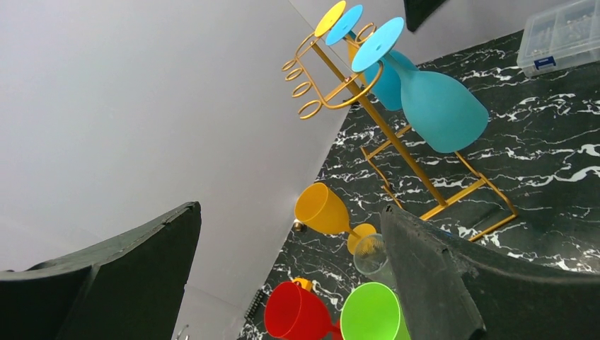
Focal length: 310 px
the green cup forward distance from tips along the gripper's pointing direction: 0.023 m
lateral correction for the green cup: 0.102 m right
